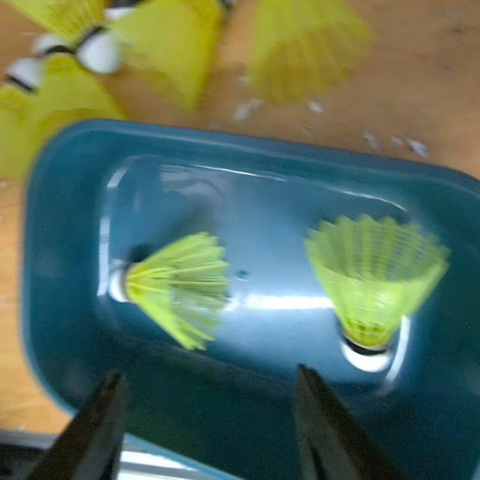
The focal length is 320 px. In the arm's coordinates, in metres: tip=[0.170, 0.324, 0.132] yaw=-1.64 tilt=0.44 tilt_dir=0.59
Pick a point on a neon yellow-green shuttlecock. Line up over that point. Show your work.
Neon yellow-green shuttlecock: at (381, 264)
Going straight down, the gripper lands at: (251, 268)
Gap right in the image ~ 0.069 m
Gap up in the image ~ 0.018 m
Image right, in the arm's axes = (cos(yaw), sin(yaw)) = (cos(-1.64), sin(-1.64)) = (-0.069, -0.998)
Image up, in the arm's axes = (-sin(yaw), cos(yaw)) = (0.998, -0.069)
Move = gap right * image right + gap up * image up = 0.069 * (-0.069, -0.998) + 0.018 * (0.998, -0.069) = (0.013, -0.070) m
Target = tip + move = (0.170, 0.324) + (0.013, -0.070) = (0.183, 0.254) m
Length of the move = sqrt(0.013**2 + (-0.070)**2) = 0.071 m
Lined up before the move (within 0.02 m)? 0.071 >= 0.02, so no
